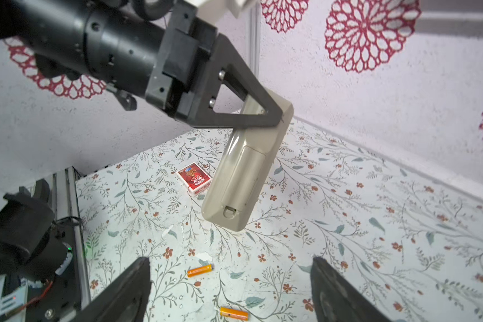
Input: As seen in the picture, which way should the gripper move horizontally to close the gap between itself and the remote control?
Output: right
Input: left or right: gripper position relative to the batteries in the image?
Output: right
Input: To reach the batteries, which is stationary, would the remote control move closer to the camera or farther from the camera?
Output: farther
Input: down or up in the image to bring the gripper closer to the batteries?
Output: down
